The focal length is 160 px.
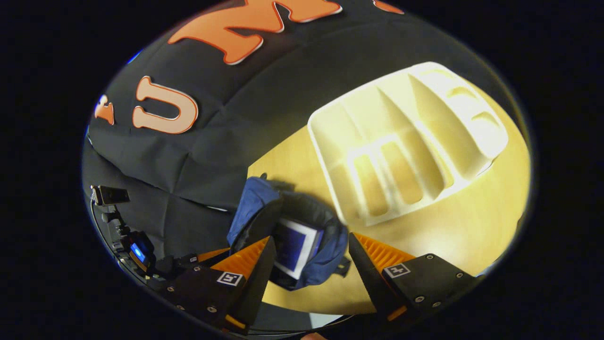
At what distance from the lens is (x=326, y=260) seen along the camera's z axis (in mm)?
256

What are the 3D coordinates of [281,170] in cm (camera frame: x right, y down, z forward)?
(-8.1, -1.6, 57.8)

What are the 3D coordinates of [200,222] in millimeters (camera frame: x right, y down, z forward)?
(-541, 292, 630)

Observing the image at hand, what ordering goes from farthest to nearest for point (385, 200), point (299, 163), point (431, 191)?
point (299, 163), point (385, 200), point (431, 191)

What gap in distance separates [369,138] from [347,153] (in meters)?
0.07

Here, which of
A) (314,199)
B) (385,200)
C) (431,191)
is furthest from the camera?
(314,199)

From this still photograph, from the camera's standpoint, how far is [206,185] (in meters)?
0.65

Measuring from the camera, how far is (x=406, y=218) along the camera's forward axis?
0.777 feet

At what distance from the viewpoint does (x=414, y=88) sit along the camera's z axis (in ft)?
0.62

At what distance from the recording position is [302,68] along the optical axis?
0.32 meters

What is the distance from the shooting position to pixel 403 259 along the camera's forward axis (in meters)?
0.07

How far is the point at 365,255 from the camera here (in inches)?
3.53

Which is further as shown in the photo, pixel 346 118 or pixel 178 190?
pixel 178 190

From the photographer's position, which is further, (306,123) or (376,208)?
(306,123)

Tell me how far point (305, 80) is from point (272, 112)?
169 millimetres

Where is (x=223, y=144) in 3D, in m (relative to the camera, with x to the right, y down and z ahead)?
(-0.312, -0.133, 0.535)

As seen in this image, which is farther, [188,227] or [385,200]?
[188,227]

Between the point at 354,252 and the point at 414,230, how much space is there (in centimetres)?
21.2

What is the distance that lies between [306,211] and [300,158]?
0.24 metres

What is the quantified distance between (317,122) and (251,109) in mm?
277

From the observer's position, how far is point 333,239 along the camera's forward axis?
11.11 inches

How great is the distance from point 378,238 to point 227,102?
0.57 m

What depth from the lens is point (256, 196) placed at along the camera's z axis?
0.42m
